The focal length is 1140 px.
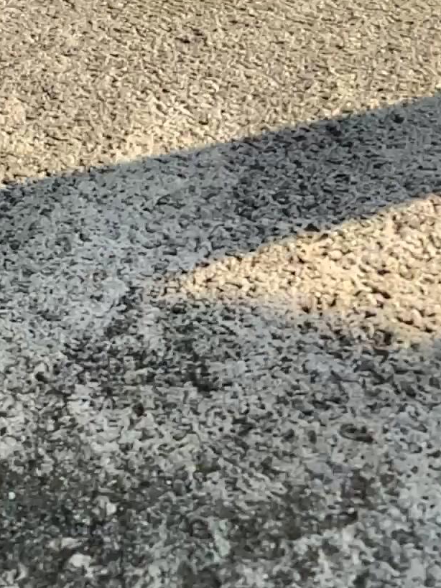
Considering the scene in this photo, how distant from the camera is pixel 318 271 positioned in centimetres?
61

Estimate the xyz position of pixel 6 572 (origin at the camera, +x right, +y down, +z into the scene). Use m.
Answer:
(-0.08, 0.11, 0.44)

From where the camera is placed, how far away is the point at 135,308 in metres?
0.59

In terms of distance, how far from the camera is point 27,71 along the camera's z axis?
0.86m

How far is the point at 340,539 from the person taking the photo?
45 cm

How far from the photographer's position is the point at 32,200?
69 cm

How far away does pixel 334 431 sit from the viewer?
0.50 meters

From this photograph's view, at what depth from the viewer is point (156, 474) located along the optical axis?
484 mm

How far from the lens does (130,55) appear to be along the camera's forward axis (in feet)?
2.89

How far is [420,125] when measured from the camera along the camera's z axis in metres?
0.75

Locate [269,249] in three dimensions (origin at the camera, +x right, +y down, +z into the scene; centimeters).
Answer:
(3, -2, 63)
